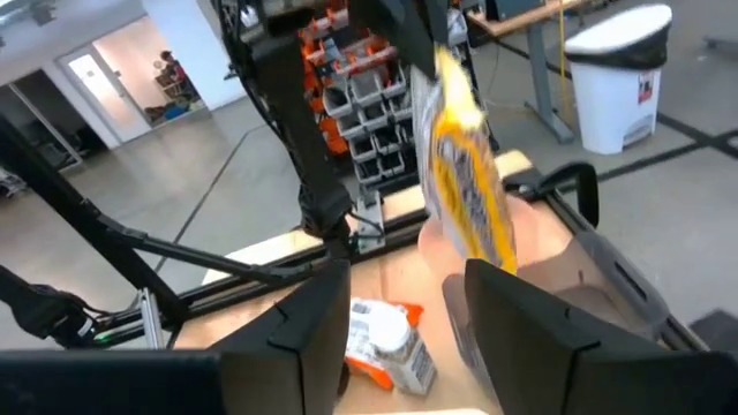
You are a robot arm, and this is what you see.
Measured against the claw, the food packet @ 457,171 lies right.
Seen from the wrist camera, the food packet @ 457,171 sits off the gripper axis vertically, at 1 cm up.
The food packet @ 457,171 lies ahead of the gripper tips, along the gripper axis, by 8 cm.
